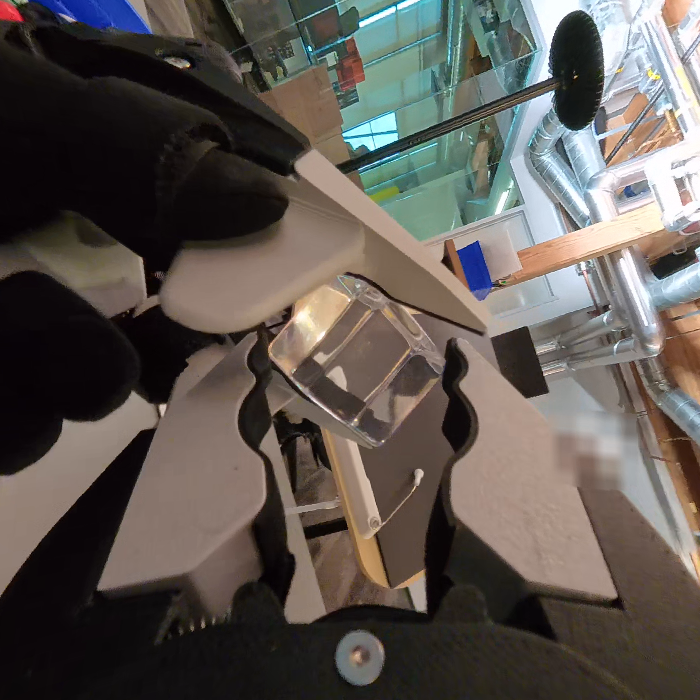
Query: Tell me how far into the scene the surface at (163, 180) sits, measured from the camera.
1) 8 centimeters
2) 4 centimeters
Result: 1) 8 centimeters
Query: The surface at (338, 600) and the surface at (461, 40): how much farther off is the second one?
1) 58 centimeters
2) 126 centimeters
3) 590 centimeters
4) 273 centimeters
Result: 4) 273 centimeters
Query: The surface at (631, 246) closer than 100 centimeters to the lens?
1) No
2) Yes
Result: 1) No
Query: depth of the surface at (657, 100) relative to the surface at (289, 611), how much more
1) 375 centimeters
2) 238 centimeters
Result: 2) 238 centimeters
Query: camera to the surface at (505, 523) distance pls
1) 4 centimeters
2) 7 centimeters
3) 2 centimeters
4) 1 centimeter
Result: 2) 7 centimeters
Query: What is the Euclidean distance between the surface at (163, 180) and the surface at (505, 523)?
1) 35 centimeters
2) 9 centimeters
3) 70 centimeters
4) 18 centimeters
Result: 2) 9 centimeters
